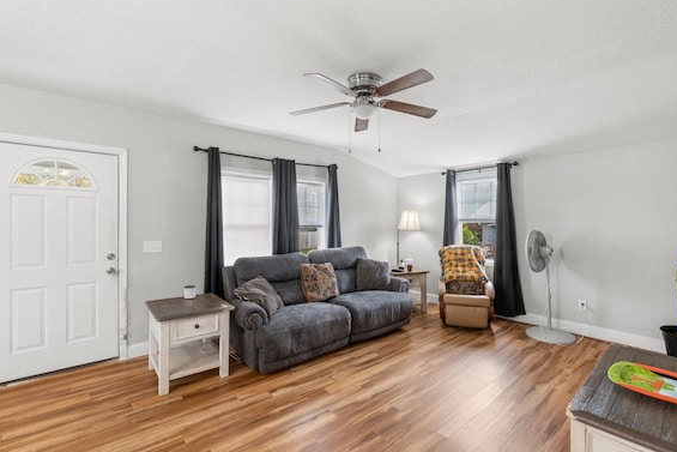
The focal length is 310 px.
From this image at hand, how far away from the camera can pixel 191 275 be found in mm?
3526

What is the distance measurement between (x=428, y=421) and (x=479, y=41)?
8.41 ft

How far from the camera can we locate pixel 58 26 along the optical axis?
1.91m

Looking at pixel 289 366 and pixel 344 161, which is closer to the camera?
pixel 289 366

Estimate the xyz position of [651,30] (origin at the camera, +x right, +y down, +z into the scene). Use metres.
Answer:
(1.88, -1.17, 1.86)

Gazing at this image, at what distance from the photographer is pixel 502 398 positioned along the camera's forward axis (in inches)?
94.8

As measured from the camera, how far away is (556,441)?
1.92 metres

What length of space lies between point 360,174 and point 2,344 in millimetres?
4434

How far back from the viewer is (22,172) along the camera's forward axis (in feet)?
8.85

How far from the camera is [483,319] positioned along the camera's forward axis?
3.86m

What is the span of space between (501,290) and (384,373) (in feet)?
7.97

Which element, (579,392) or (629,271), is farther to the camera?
(629,271)

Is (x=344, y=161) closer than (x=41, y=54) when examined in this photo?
No

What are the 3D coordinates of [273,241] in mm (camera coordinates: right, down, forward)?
(-832, 203, 4057)

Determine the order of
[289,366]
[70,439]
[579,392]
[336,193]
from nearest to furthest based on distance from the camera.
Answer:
[579,392], [70,439], [289,366], [336,193]

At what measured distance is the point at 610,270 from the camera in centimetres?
361

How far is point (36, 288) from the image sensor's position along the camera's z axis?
2758mm

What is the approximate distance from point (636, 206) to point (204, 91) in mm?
4652

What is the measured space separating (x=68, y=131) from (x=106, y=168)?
401mm

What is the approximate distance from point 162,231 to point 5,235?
114 centimetres

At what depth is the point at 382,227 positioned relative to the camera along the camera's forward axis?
5.56 meters

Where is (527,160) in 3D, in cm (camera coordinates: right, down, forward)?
(259, -90, 425)

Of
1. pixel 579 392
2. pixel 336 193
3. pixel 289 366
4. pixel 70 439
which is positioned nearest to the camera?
pixel 579 392
